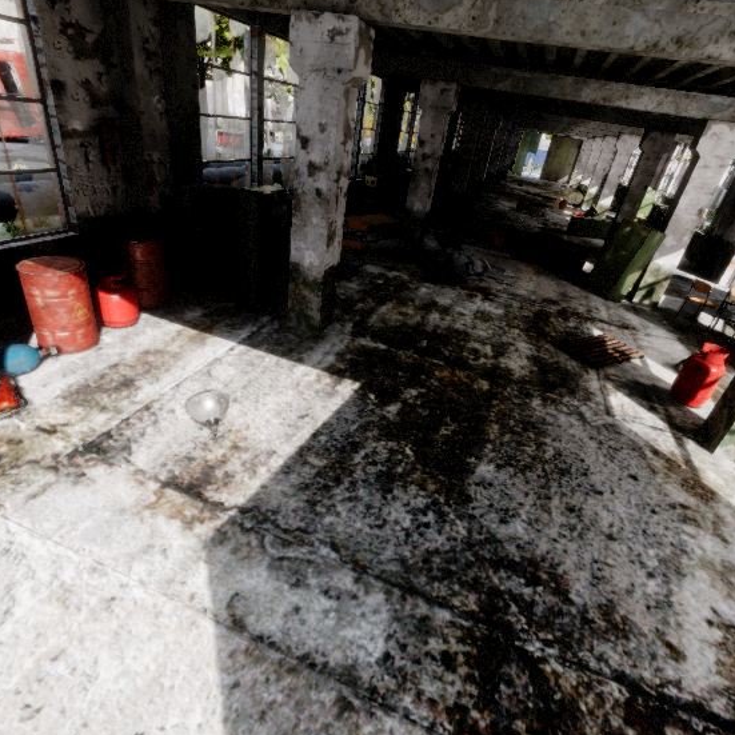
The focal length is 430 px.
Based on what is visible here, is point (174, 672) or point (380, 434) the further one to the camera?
point (380, 434)

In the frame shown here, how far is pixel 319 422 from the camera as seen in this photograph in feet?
15.7

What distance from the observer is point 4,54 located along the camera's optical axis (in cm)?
1589

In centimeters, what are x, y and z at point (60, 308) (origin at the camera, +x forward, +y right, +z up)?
(497, -351, 68)

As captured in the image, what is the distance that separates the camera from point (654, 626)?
3.25 metres

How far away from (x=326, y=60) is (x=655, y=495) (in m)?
6.04

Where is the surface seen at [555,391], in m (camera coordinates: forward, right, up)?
(6.07, 2.71, -0.34)

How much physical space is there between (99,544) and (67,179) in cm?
489

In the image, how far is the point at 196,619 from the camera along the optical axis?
114 inches

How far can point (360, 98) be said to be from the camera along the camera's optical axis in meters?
13.0

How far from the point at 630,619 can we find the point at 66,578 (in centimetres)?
411

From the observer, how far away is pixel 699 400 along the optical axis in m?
6.09

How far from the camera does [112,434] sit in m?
4.22

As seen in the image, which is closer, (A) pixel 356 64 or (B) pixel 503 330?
(A) pixel 356 64

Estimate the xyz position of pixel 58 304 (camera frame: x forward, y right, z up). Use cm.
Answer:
(493, -351, 72)

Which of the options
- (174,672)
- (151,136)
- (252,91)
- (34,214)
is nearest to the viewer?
(174,672)

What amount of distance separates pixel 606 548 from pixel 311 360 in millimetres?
3962

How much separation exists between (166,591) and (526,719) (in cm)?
246

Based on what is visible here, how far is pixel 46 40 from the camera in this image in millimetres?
4910

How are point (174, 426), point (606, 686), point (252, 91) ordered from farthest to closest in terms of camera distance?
point (252, 91) > point (174, 426) > point (606, 686)

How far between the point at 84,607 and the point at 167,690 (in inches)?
32.1

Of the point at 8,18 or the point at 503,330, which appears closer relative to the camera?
the point at 8,18

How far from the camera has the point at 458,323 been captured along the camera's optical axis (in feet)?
25.2
